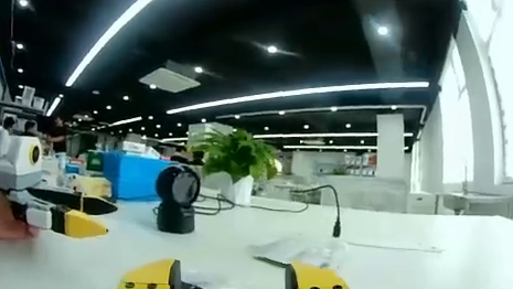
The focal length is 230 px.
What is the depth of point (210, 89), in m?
4.77
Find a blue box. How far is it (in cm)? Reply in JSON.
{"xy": [132, 174], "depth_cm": 69.3}
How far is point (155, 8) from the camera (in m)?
2.50
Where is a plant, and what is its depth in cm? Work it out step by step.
Pixel: (237, 154)
Opposite edges: (205, 158), (275, 151)
Size in the image = sqrt((275 - 205)^2 + (158 - 151)^2) = 70 px
Physical size: about 28.9 cm
Depth = focal length * physical size / size in the image = 230 * 28.9 / 70 = 95.0 cm
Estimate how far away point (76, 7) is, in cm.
213.3
